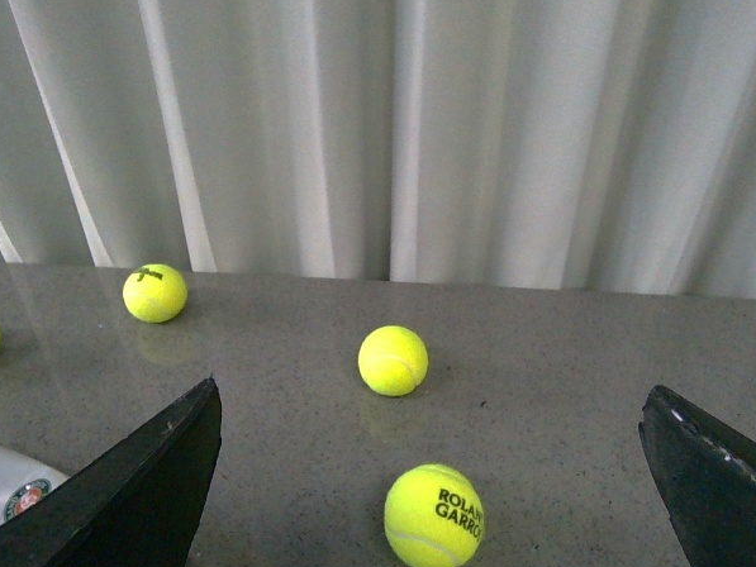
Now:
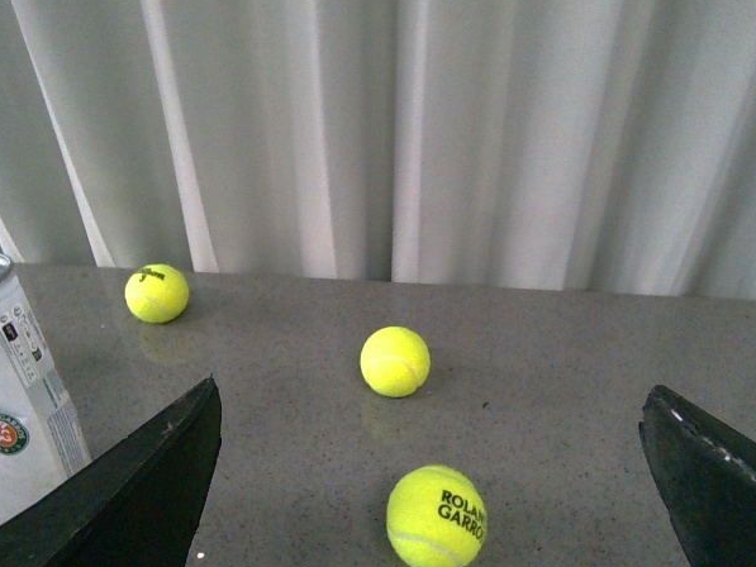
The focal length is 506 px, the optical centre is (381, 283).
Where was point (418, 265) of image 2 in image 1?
[416, 264]
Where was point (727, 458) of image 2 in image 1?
on the gripper
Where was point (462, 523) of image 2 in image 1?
[460, 521]
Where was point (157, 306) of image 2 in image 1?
[155, 306]
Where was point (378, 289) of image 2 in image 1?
[376, 288]
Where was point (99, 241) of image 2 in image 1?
[97, 241]
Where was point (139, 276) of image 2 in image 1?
[137, 276]
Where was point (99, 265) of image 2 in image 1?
[97, 265]
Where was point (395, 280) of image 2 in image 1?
[394, 279]
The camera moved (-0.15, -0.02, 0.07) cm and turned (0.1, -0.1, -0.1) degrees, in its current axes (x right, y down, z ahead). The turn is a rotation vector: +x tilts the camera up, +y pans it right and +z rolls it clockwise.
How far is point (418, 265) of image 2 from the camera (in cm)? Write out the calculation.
In image 1: (416, 264)
Lens distortion: small
Corrected for the turn = (416, 264) rotated by (-0.1, 0.1, 0.1) degrees = (417, 265)
Parallax in x = 417 - 418 = -1 px, too small to triangulate
Depth by eye ≈ 67.0 cm
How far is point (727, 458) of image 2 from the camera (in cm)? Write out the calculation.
In image 1: it moves with the camera, so can't triangulate
Depth by eye ≈ 7.7 cm
